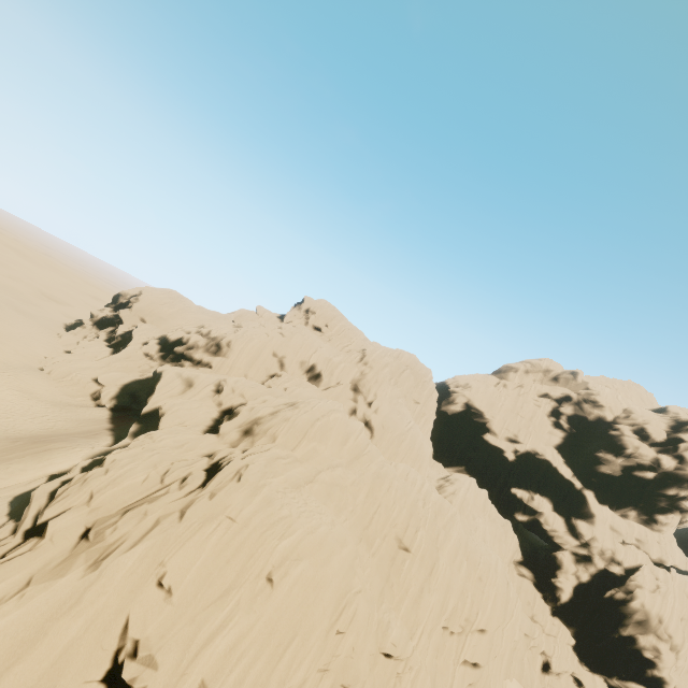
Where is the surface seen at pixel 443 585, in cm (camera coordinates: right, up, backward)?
(761, -1847, -2633)

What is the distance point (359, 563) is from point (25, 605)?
14.9 meters

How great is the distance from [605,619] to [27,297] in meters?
114

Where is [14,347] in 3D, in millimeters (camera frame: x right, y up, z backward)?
(-37415, -427, -39062)

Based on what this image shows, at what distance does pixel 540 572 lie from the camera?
143 feet

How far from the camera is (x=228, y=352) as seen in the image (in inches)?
1610

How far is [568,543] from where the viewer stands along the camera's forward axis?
4334cm

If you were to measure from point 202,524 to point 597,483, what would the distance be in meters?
53.2

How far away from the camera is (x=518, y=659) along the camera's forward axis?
116ft

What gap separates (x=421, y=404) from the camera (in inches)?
2221

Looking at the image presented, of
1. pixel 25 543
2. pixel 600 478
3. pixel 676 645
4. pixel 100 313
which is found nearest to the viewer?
pixel 25 543

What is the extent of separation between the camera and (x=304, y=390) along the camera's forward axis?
37.8m

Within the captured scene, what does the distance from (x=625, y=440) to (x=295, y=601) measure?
53955mm

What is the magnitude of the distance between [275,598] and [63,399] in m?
32.8

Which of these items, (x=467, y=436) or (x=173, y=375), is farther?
(x=467, y=436)

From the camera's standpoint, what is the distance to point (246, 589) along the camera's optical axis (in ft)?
45.2

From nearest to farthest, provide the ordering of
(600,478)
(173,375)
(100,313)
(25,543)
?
(25,543)
(173,375)
(600,478)
(100,313)

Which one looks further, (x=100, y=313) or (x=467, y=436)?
(x=100, y=313)

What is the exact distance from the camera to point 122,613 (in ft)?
40.8

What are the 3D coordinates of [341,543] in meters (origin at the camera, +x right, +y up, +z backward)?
(-0.14, -10.21, -17.61)

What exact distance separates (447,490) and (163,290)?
59974 mm

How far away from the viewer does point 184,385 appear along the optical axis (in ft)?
109
